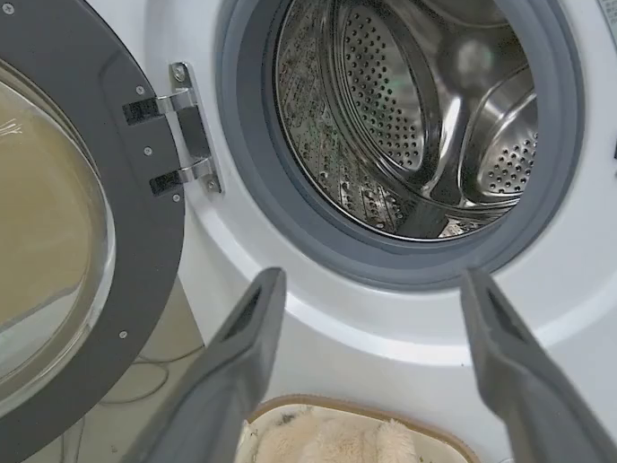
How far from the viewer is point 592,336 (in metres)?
0.332

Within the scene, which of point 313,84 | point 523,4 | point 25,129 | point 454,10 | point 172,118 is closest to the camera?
point 523,4

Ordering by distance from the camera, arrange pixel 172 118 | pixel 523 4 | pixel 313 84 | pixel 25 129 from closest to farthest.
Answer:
pixel 523 4
pixel 25 129
pixel 172 118
pixel 313 84

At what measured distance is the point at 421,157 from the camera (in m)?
0.766

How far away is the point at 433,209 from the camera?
2.489 feet

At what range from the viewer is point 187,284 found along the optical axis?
24.53 inches

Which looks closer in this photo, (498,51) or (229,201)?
(229,201)

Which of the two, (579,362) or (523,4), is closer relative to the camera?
(523,4)

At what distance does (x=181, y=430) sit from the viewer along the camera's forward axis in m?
0.071

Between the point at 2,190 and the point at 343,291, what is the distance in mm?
324

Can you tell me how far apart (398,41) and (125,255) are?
1.678ft

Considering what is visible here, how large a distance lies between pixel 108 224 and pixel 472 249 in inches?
13.80

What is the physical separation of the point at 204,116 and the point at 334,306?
251mm

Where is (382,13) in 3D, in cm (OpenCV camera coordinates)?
(11.5, -33.7, 69.1)

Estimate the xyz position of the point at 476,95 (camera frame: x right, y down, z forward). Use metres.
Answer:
(0.261, -0.213, 0.673)

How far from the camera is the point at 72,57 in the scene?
0.395 metres

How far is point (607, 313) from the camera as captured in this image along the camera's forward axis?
12.49 inches

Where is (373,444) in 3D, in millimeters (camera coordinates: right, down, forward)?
(68, 227, 451)

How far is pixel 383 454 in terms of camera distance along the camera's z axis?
0.423 m

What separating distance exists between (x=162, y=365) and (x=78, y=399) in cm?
44.8

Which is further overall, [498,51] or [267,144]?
[498,51]

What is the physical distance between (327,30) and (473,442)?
25.23 inches

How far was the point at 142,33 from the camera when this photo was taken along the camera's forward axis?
459 mm
